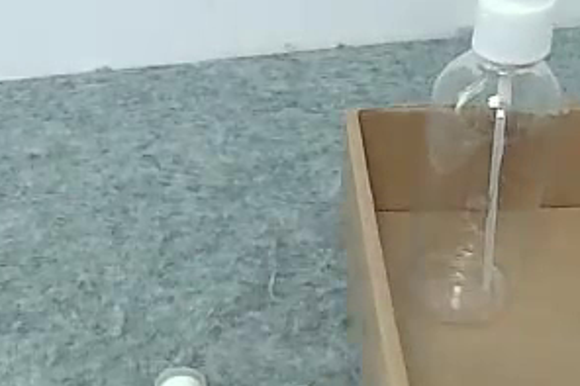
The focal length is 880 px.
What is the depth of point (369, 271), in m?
0.35
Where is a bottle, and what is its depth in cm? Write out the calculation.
Location: (498, 95)
Opposite edges: (432, 99), (551, 126)
Span in the image = sqrt((551 - 432)^2 + (126 - 99)^2) = 122 px
Actual span: about 4.6 cm
Distance from the camera = focal length * actual span / span in the image = 880 * 4.6 / 122 = 33.2 cm
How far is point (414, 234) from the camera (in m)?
0.44
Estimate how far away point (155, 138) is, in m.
0.50
